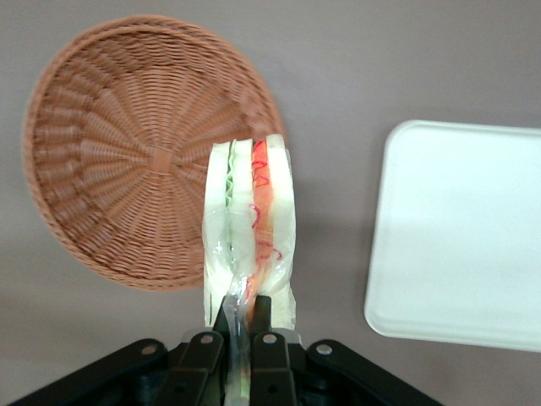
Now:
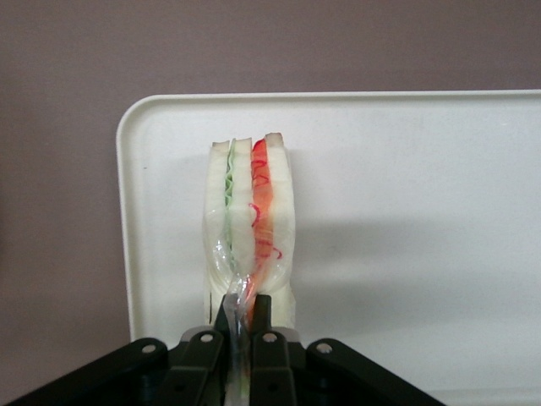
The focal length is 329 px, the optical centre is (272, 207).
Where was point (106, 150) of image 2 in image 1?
[371, 148]
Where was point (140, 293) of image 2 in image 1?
[376, 244]
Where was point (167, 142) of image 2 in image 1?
[413, 148]
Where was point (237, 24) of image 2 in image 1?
[474, 76]
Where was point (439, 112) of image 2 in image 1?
out of view
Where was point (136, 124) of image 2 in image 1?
[397, 135]
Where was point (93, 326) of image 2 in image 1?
[339, 261]
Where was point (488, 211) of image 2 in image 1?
out of view
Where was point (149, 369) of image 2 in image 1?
on the gripper
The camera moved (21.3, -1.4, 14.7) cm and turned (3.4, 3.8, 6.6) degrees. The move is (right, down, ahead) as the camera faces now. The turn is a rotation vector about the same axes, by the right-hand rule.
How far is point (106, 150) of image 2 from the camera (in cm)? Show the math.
Same point in image 1: (371, 148)
Lens distortion: small
With the camera's turn undone = (371, 148) rotated by (-3.4, -3.8, -6.6) degrees = (341, 159)
Parallax in x = 341 - 106 = 235 px
Pixels from centre = 341 - 272 = 69 px
Depth = (focal length * move right - pixels from centre * move ahead) / parallax = (329 * 21.3 - 69 * 14.7) / 235 = (7007.7 - 1014.3) / 235 = 5993.4 / 235 = 25.5 cm
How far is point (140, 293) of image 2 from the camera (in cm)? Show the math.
Same point in image 1: (376, 244)
Lens distortion: small
With the camera's turn undone = (376, 244) rotated by (-3.4, -3.8, -6.6) degrees = (358, 252)
Parallax in x = 358 - 140 = 218 px
Pixels from centre = 358 - 272 = 86 px
Depth = (focal length * move right - pixels from centre * move ahead) / parallax = (329 * 21.3 - 86 * 14.7) / 218 = (7007.7 - 1264.2) / 218 = 5743.5 / 218 = 26.3 cm
